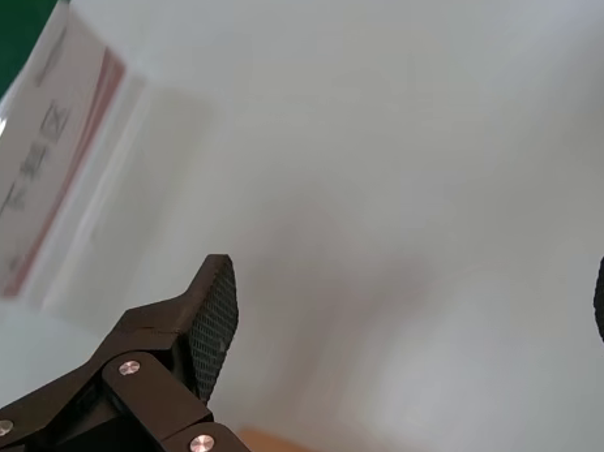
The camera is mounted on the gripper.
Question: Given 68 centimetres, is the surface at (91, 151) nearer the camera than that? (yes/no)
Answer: yes

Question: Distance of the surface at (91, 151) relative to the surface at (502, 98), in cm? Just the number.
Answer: 33.1

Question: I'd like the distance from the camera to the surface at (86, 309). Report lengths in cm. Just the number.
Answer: 44.6

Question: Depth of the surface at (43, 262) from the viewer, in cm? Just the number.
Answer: 45.4

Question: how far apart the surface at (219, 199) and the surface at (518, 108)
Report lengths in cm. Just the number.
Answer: 25.7

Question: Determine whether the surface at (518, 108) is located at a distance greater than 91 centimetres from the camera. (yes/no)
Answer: no

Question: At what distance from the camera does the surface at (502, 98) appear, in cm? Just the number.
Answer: 46.2

